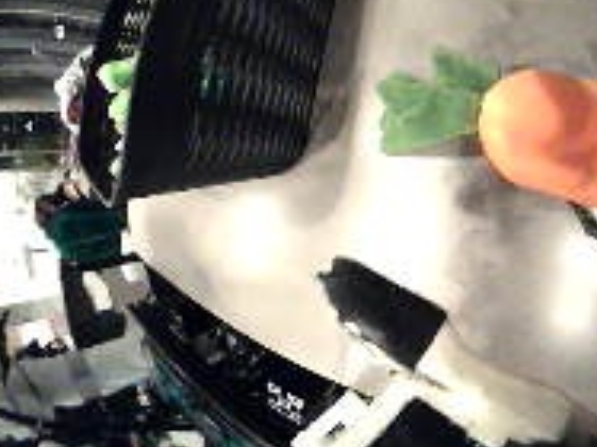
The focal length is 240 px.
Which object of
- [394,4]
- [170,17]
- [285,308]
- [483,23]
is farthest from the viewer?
[285,308]

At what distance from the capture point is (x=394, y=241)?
0.534 ft

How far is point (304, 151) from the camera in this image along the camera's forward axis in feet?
0.650

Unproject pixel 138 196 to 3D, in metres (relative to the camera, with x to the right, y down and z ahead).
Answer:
(-0.085, -0.013, 0.115)

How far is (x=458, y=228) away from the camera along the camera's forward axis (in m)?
0.134

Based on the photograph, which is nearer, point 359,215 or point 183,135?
point 183,135

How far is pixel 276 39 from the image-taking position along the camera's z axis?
128 mm

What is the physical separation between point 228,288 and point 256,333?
6.4 centimetres

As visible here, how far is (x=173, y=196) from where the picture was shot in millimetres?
355

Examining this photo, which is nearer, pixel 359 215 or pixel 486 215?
pixel 486 215

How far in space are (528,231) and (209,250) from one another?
0.327 meters

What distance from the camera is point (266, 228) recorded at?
237 millimetres

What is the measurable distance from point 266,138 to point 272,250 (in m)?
0.116

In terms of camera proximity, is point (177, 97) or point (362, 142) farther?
point (362, 142)

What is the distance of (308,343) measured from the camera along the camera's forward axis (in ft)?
0.748

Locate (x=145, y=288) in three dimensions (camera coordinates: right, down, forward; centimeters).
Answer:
(-182.5, 79.3, 260.1)

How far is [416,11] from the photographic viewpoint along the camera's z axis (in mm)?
121

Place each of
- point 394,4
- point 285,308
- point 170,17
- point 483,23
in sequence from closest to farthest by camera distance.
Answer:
point 170,17 < point 483,23 < point 394,4 < point 285,308

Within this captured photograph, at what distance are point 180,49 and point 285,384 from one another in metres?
0.339

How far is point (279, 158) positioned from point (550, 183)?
0.169m

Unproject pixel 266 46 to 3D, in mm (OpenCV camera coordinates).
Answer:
(-23, -107, 125)

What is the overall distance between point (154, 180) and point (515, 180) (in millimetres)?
179

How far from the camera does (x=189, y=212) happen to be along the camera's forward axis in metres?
0.328
